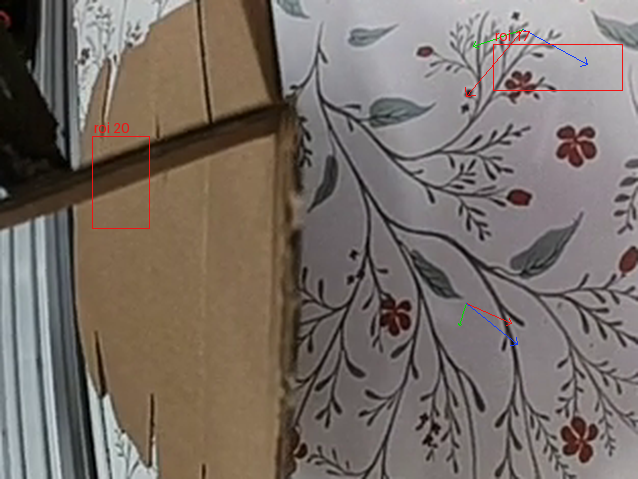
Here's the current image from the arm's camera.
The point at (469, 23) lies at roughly 28.5 cm from the camera.
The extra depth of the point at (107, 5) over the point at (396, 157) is 18.4 cm.
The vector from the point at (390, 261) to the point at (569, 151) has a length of 8.4 cm.
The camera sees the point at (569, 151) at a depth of 24.5 cm.
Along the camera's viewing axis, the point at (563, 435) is 22.1 cm out.
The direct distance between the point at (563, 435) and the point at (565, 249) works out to 6.5 cm.
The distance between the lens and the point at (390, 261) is 28.0 cm.
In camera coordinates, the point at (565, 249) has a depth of 23.8 cm.
